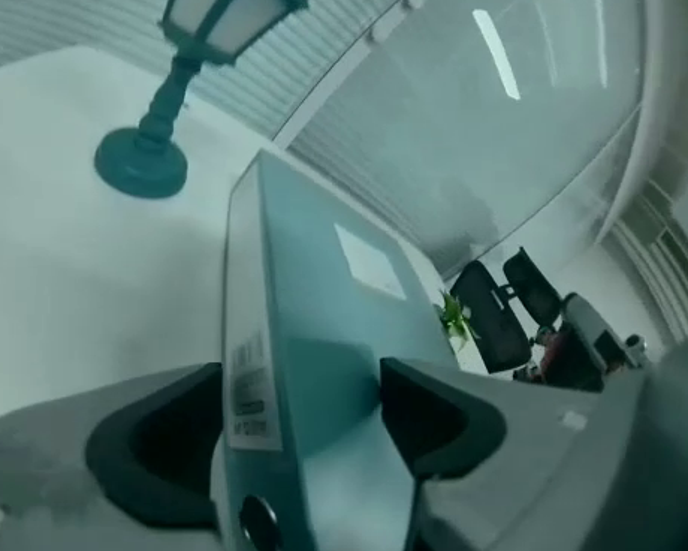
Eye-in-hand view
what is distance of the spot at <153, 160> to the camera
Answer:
approximately 10.6 cm
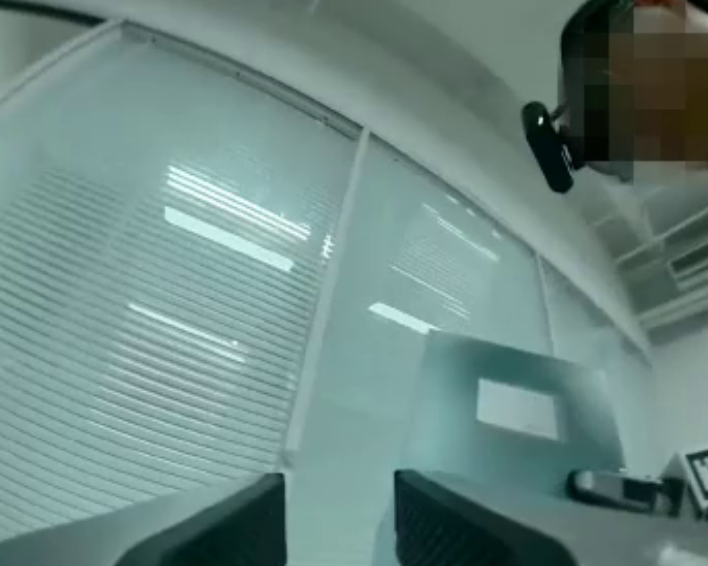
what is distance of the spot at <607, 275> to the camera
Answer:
approximately 209.9 cm
